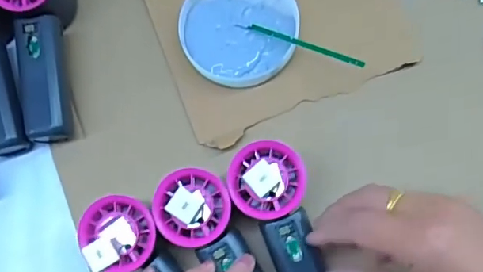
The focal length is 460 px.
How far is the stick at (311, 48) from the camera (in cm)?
38.0
